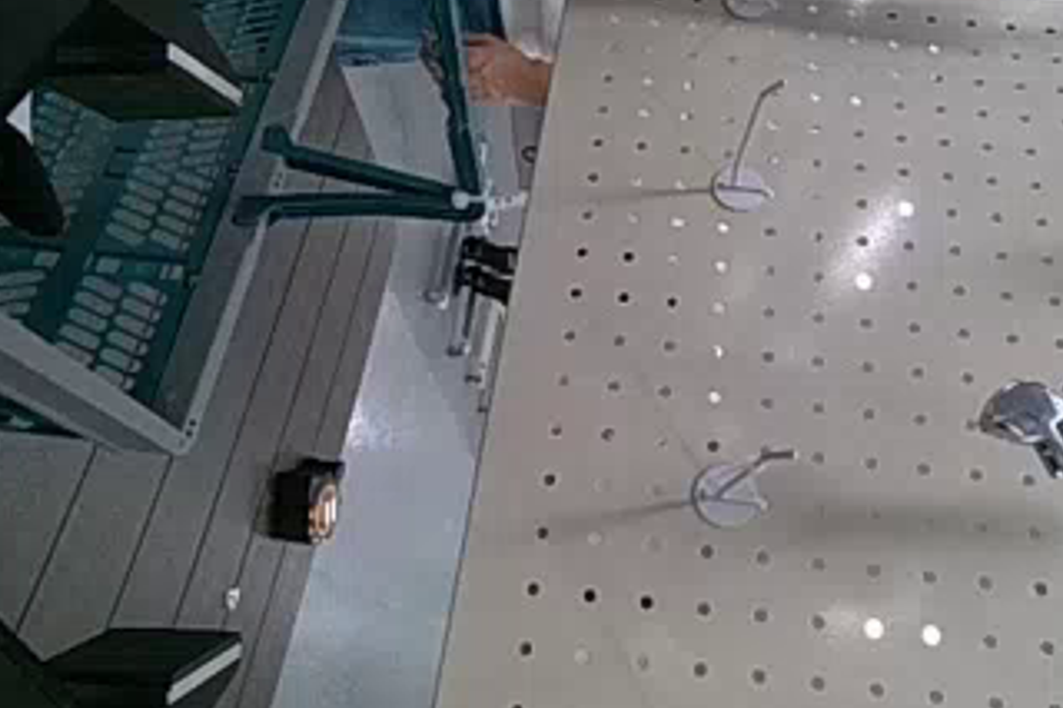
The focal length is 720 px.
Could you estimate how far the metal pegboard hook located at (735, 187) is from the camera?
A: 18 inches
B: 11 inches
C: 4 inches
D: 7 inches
A
